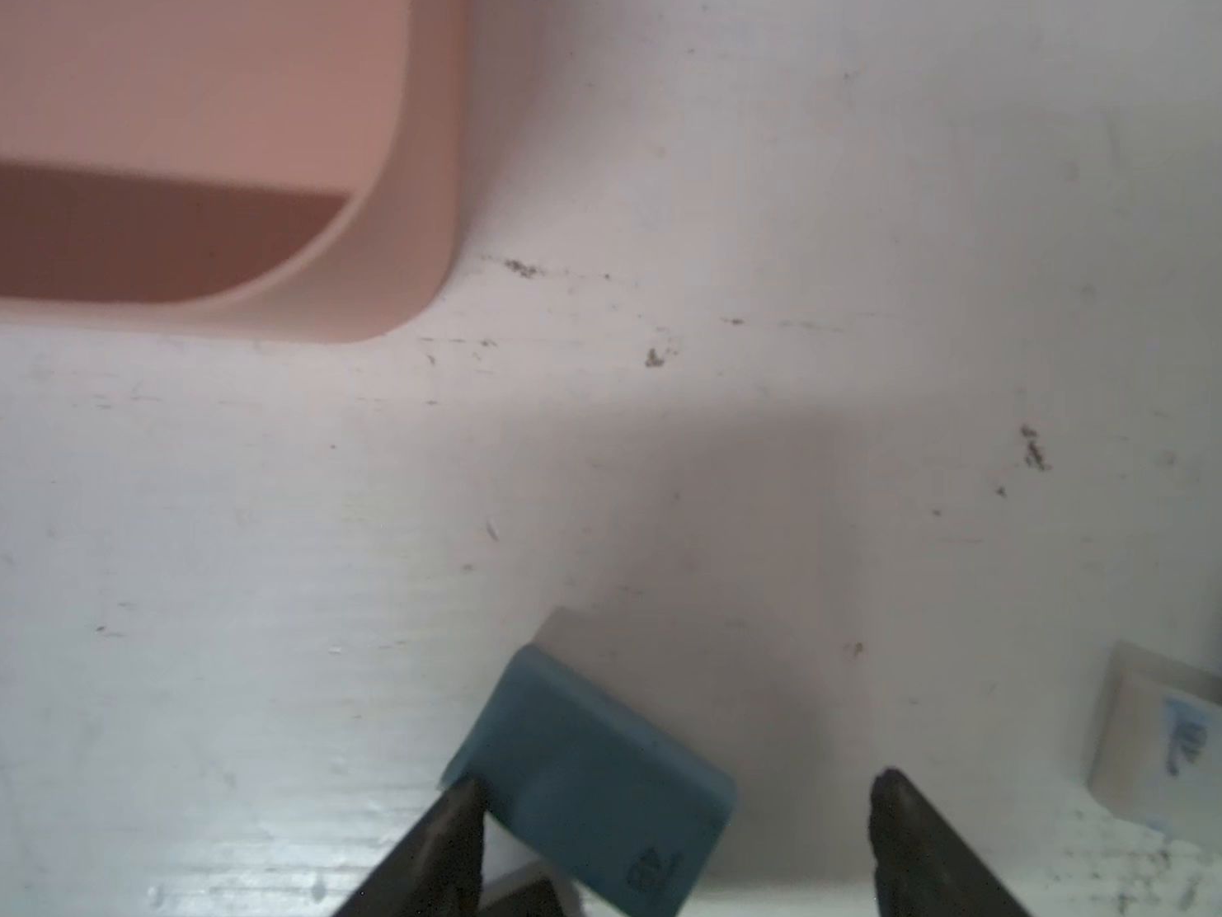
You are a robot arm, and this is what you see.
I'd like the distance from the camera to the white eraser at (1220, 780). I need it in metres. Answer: 0.10
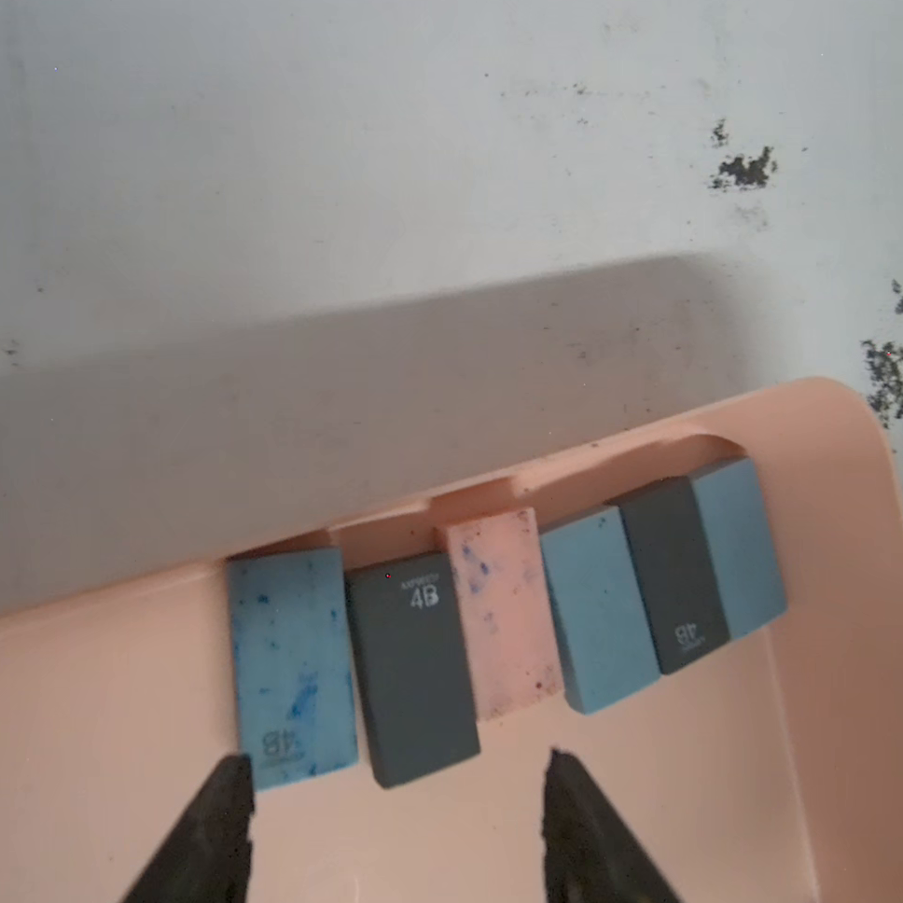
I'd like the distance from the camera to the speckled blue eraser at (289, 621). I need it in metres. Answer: 0.13
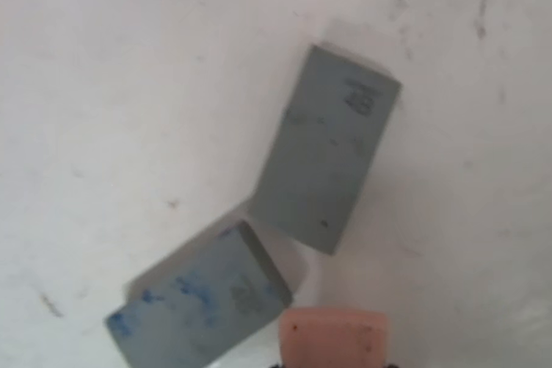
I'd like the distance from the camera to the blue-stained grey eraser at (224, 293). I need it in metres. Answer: 0.11
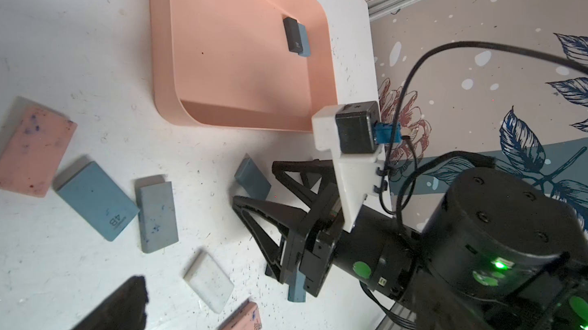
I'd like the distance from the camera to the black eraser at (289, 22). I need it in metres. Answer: 0.39
